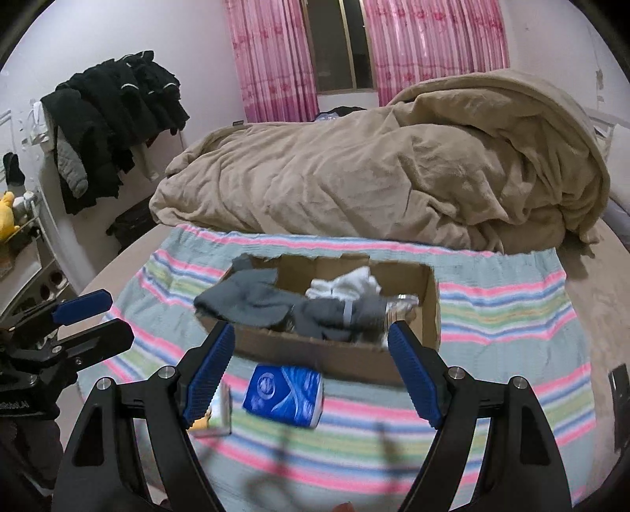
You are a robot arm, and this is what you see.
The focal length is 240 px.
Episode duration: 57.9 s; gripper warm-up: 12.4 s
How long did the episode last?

The episode lasted 57.9 s.

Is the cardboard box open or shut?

Open at the top

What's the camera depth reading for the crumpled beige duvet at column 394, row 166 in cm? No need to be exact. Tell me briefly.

Depth: 36 cm.

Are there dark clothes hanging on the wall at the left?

Yes, several dark garments are hanging there.

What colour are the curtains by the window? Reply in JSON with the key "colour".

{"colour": "pink"}

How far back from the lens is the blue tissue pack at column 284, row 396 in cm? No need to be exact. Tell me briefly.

Estimated at 21 cm.

